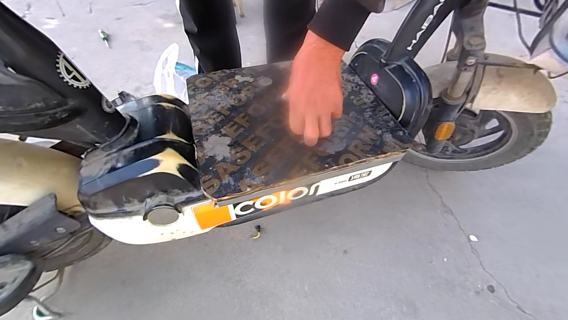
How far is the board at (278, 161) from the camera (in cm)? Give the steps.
Endpoints: (199, 176), (410, 138)
True span ~ 39.4 cm
Apparent span = sqrt((410 - 199)**2 + (176 - 138)**2) = 214 px
Focal length ~ 240 px
Distance = focal length * true span / apparent span = 240 * 39.4 / 214 = 44.2 cm
